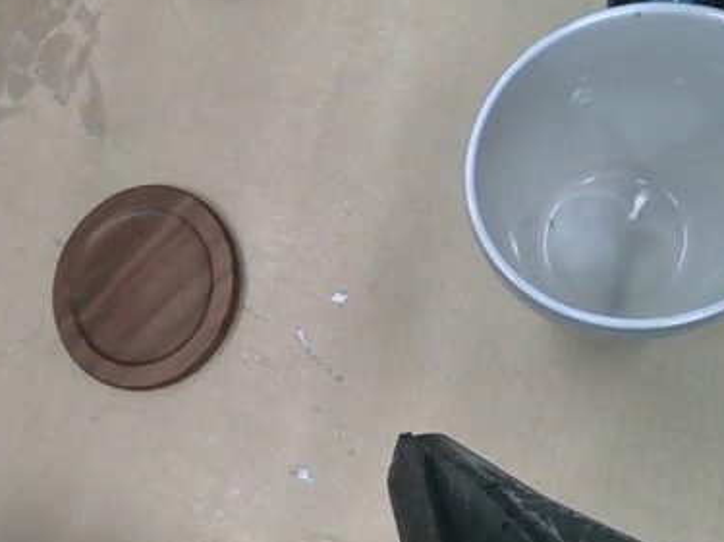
Q1. In this picture, how far from the camera is the spot at 35,313 in cm? Digits only.
A1. 36.5

Q2. What's the depth to the spot at 53,47 in cm? Digits only.
A2. 39.4

Q3. i need the depth for the spot at 259,269
(Unit: cm) Digits only.
A3. 34.5

Q4. Out of the spot at 630,81 and the spot at 141,220, which one is the farther away?
A4. spot at 141,220

Q5. What's the camera's distance to the spot at 157,473 in cm? Digits only.
A5. 33.6

